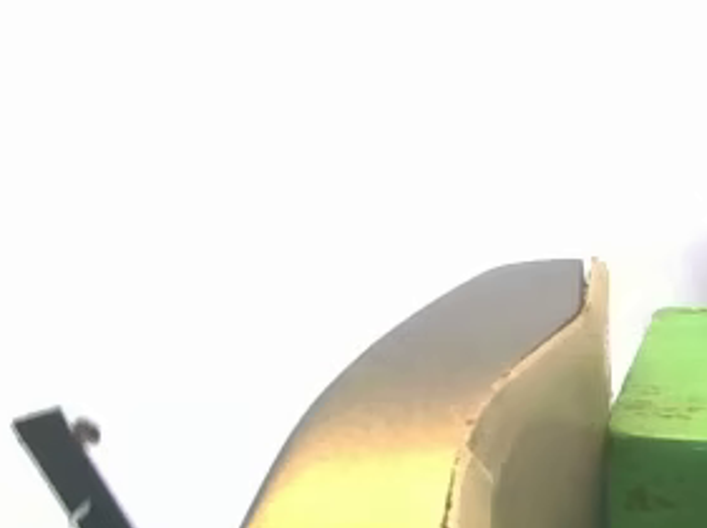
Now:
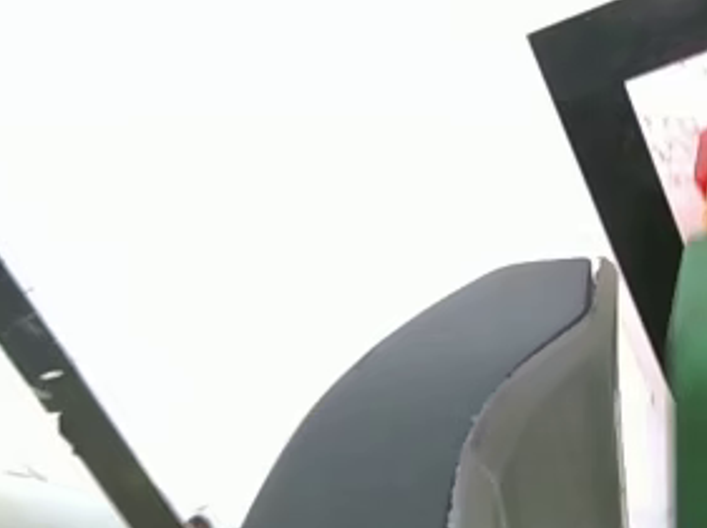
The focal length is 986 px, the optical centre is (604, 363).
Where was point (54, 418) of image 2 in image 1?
out of view
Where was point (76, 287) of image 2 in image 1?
out of view
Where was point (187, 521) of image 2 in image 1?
out of view
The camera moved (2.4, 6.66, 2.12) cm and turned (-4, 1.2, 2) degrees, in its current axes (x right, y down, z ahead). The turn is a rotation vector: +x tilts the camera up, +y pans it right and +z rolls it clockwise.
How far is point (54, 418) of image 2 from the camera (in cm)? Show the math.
Match in image 1: out of view, so can't triangulate
Depth by eye ≈ 31.0 cm
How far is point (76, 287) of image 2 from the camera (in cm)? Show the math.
Match in image 1: out of view, so can't triangulate
Depth by eye ≈ 28.5 cm
